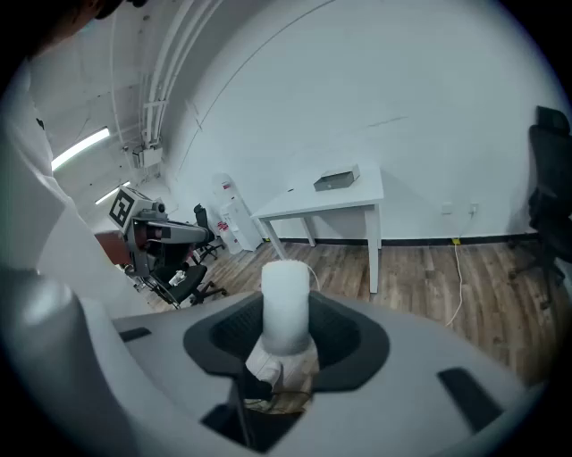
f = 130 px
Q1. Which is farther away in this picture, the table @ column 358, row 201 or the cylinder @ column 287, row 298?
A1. The table

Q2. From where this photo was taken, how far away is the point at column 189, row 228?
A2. 7.7 inches

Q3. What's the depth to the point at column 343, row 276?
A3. 43.5 inches

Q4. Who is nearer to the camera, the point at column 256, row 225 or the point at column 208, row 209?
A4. The point at column 256, row 225

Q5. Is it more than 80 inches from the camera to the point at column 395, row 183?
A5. Nope

